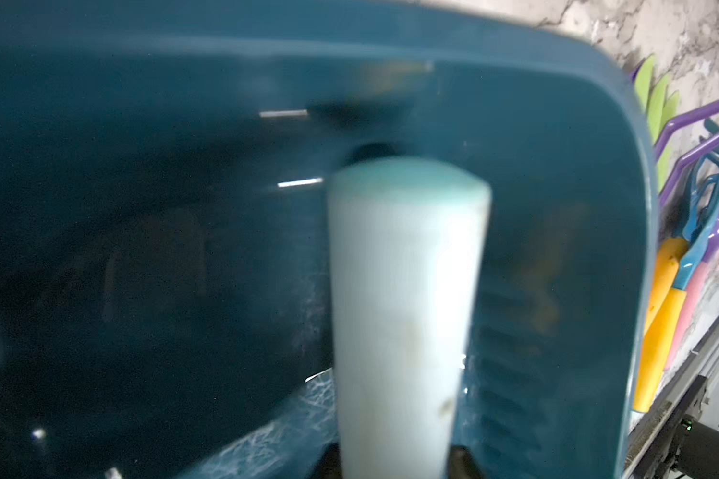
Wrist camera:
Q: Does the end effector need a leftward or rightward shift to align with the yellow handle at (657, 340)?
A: Right
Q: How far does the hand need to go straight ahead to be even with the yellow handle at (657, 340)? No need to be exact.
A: ~144 mm
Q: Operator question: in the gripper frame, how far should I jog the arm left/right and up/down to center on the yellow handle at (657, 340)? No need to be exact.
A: Right 208 mm; down 69 mm
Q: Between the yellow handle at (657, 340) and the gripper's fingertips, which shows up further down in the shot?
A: The gripper's fingertips
